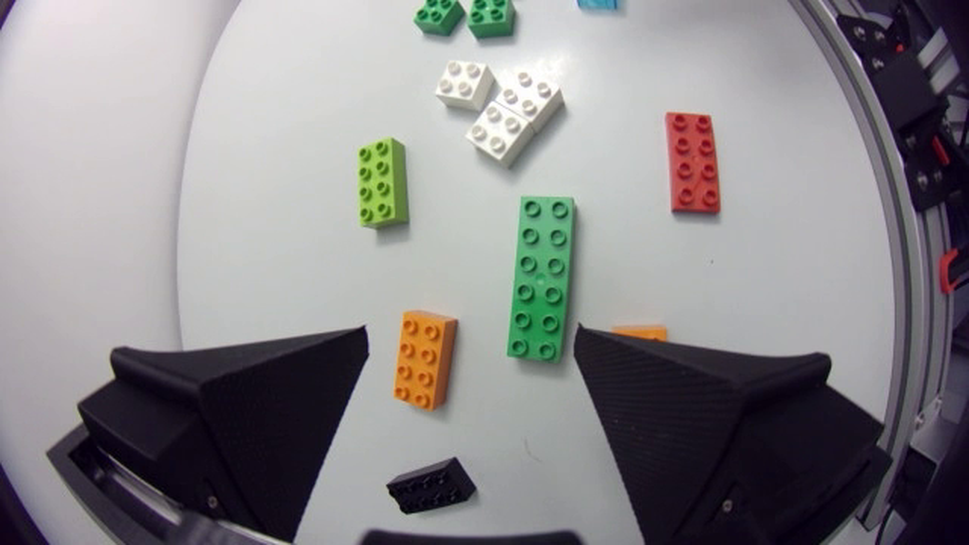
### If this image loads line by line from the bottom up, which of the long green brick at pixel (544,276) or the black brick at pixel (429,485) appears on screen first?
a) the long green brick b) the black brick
b) the black brick

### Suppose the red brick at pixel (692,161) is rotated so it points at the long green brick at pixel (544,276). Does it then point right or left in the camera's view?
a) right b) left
b) left

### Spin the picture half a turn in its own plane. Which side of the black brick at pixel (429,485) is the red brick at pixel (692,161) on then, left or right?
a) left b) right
a) left

